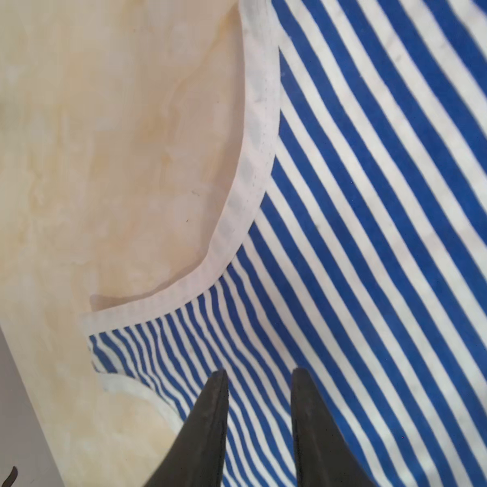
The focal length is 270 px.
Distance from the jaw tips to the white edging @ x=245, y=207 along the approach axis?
About 5 centimetres.
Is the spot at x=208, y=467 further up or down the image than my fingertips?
Down.
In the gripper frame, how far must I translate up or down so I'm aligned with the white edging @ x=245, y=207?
Up 4 centimetres.
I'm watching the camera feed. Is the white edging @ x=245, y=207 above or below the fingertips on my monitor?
Above.
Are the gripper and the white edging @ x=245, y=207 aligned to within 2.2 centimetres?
No.
